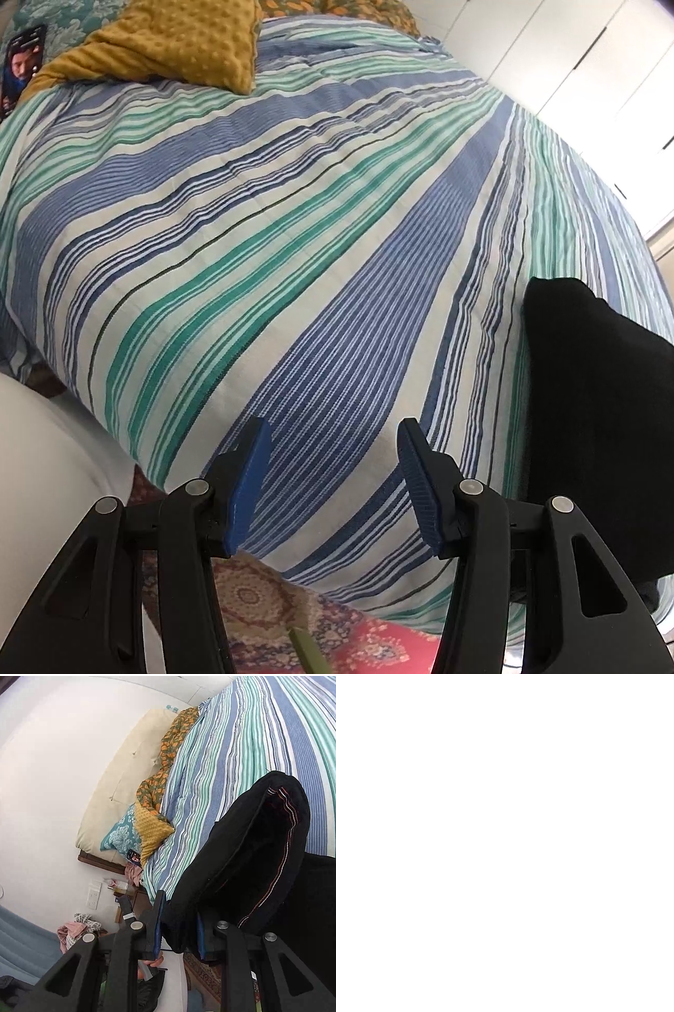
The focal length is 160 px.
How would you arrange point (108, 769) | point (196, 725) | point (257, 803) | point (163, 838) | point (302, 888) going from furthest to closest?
point (108, 769), point (196, 725), point (163, 838), point (302, 888), point (257, 803)

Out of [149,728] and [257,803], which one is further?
[149,728]

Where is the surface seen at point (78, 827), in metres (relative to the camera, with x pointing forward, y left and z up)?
(1.097, 0.708, 0.134)

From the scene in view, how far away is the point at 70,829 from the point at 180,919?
1275mm

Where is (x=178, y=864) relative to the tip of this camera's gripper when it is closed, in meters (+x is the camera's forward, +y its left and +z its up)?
(0.412, -0.027, -0.026)

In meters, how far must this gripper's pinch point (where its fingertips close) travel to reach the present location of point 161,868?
0.534

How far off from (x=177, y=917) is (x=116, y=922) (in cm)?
138.4

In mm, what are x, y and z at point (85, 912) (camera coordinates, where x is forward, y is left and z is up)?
(1131, 719, -574)

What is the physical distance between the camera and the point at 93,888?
116.3cm

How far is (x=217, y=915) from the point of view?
8.2 cm

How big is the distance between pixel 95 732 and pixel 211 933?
166.1 centimetres

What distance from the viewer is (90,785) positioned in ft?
3.604

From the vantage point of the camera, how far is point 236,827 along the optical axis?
0.083 metres

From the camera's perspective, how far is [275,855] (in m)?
0.107

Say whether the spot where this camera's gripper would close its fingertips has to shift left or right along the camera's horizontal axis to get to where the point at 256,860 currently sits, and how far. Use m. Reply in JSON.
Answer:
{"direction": "right", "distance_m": 0.069}

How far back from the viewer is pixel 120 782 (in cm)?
106.5

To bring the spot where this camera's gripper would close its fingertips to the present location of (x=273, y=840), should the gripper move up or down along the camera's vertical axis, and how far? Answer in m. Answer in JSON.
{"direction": "up", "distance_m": 0.049}

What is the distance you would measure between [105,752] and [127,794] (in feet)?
1.640

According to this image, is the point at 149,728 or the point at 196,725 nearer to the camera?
the point at 196,725

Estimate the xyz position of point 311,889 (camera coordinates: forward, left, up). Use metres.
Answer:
(0.134, -0.184, -0.056)

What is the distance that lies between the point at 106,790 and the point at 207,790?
0.807 meters

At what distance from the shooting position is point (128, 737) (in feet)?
3.643

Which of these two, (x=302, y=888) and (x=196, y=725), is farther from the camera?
(x=196, y=725)

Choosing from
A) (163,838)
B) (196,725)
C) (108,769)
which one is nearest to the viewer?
(163,838)

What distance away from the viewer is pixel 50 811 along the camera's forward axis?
1.015 metres

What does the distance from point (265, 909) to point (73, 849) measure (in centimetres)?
129.8

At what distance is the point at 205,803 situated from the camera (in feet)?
1.688
